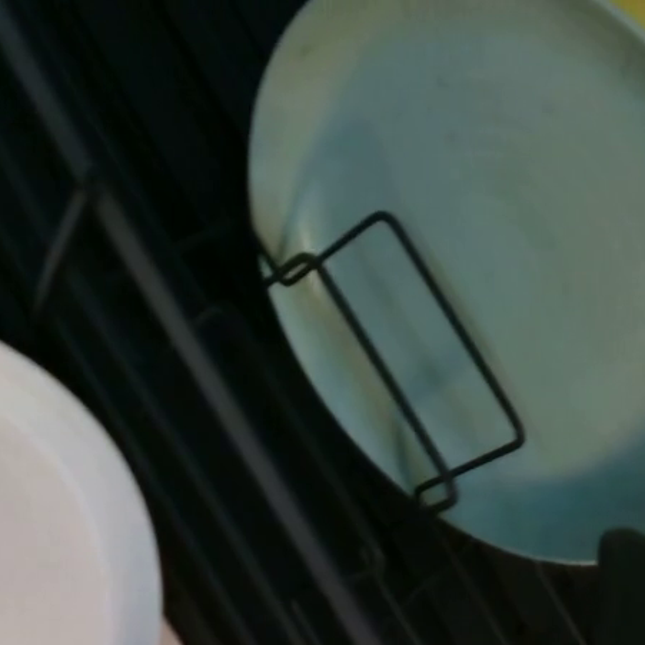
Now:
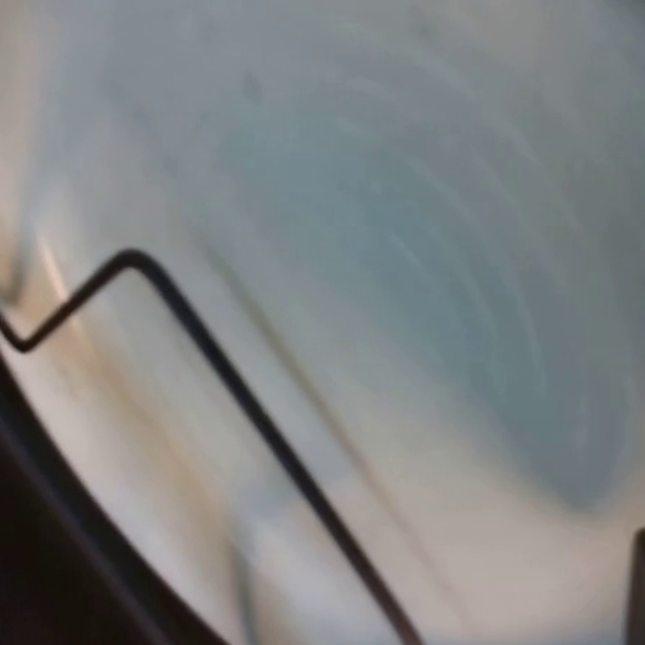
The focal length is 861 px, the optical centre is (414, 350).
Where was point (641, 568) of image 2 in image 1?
on the gripper
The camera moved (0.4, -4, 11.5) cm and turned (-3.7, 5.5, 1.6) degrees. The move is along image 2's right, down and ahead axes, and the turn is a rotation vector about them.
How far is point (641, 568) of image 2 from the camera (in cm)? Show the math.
Same point in image 1: it moves with the camera, so can't triangulate
Depth ≈ 10.3 cm
